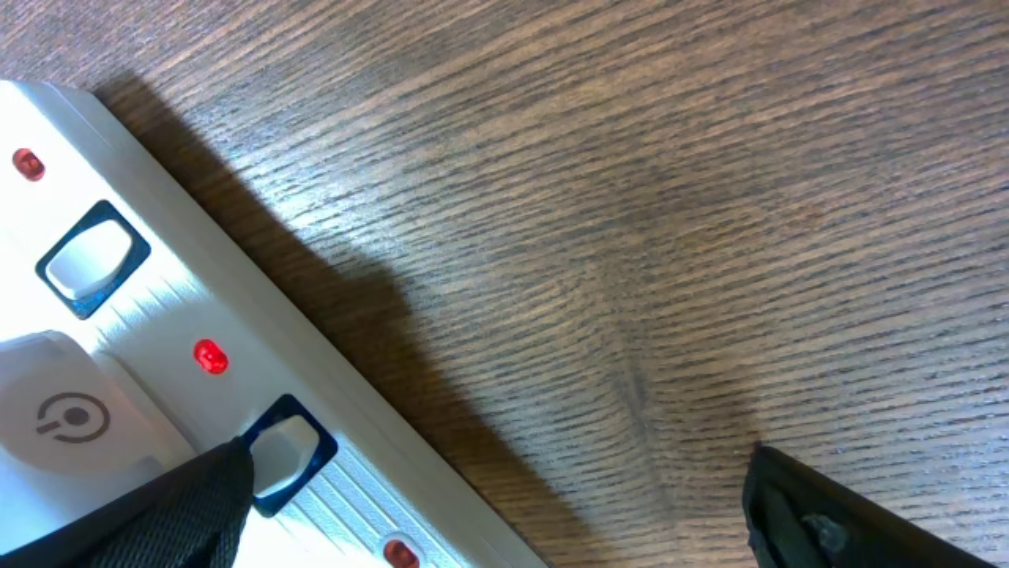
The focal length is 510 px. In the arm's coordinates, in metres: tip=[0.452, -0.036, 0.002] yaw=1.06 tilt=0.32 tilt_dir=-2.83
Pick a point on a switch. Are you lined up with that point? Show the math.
Switch: at (82, 269)
Going straight down, the gripper lands at: (515, 431)
Offset right in the picture: about -0.091 m
Offset up in the picture: about 0.034 m
Picture right, in the arm's axes = (cos(yaw), sin(yaw)) = (cos(1.06), sin(1.06)) = (0.489, 0.872)
Picture up, in the arm's axes = (-sin(yaw), cos(yaw)) = (-0.872, 0.489)
Move = offset right * picture right + offset up * picture up = -0.091 * (0.489, 0.872) + 0.034 * (-0.872, 0.489) = (-0.074, -0.063) m
New position = tip + move = (0.452, -0.036) + (-0.074, -0.063) = (0.378, -0.099) m
Length of the move = sqrt((-0.074)^2 + (-0.063)^2) = 0.097 m
Lined up (within 0.02 m)? 0.097 >= 0.02, so no
